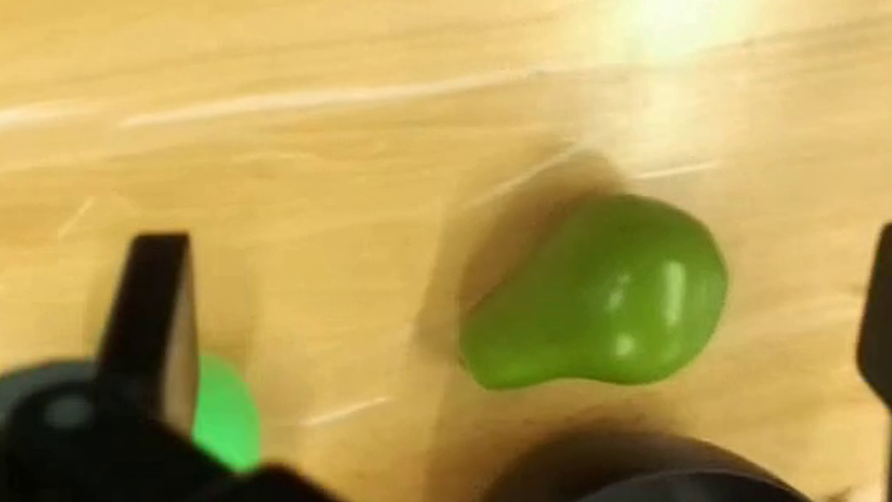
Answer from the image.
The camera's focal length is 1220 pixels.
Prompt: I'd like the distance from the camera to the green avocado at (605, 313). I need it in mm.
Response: 403 millimeters

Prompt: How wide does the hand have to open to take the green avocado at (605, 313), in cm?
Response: 8.0 centimeters

